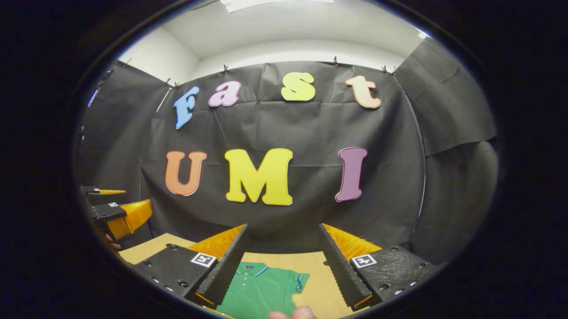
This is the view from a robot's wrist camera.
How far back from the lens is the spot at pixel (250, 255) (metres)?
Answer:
0.596 m
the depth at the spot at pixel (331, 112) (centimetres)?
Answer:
72.4 cm
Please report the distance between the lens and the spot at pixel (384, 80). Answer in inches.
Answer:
28.0 in
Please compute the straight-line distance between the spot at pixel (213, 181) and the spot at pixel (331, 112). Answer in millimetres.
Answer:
783 mm
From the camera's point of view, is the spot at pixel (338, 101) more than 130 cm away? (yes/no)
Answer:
No
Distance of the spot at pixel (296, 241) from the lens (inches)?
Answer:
26.2 in
